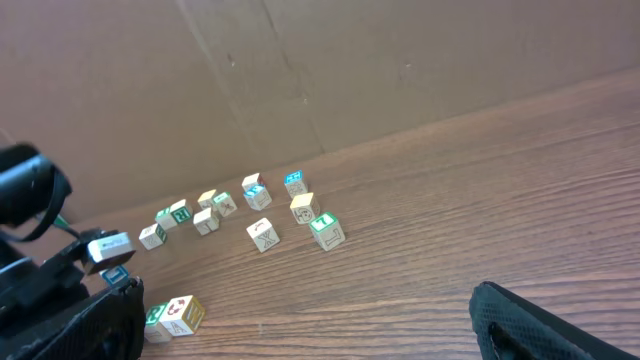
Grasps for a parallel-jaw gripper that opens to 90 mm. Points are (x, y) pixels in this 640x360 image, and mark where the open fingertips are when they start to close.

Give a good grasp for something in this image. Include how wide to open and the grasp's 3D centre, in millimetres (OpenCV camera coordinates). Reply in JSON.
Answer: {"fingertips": [[313, 247], [344, 227]], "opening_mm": 45, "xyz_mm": [15, 72, 401]}

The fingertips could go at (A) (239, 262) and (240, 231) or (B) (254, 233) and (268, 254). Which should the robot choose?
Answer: B

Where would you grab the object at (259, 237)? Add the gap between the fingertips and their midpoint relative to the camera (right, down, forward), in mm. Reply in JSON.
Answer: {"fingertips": [[249, 250], [282, 229]], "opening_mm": 52, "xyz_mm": [-70, 85, 449]}

